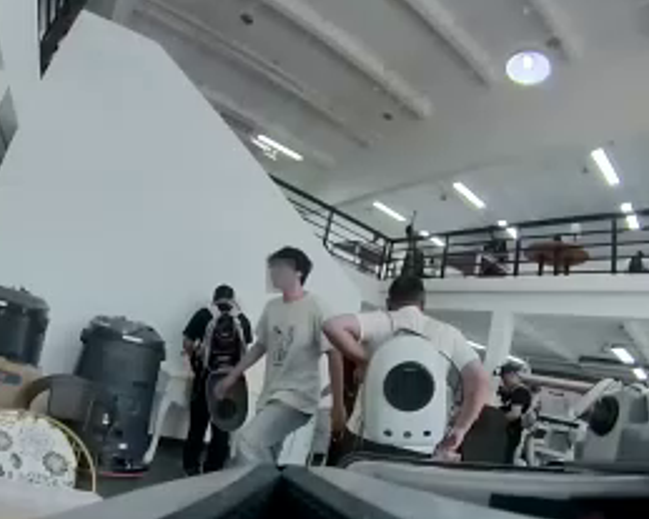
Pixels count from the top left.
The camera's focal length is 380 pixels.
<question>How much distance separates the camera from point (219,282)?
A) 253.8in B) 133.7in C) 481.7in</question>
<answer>B) 133.7in</answer>
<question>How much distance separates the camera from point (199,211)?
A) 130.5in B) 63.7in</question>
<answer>A) 130.5in</answer>
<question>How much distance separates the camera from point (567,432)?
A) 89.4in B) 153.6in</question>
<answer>B) 153.6in</answer>
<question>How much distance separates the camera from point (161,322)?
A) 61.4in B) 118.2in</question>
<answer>B) 118.2in</answer>
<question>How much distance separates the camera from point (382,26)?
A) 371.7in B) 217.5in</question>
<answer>B) 217.5in</answer>
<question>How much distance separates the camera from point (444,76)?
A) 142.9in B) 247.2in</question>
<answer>B) 247.2in</answer>
